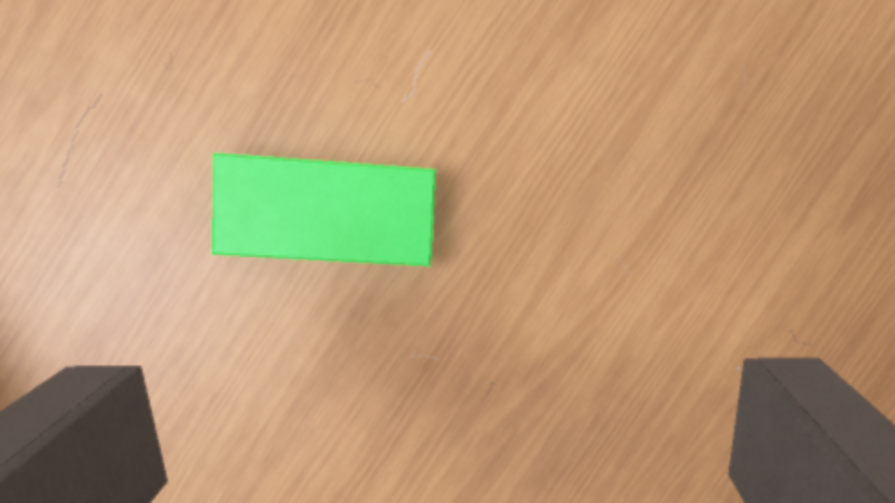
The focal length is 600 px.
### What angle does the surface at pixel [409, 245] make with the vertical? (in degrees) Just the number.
90

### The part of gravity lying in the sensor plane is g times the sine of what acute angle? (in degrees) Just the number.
5

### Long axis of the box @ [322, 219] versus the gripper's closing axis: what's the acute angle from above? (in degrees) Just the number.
5

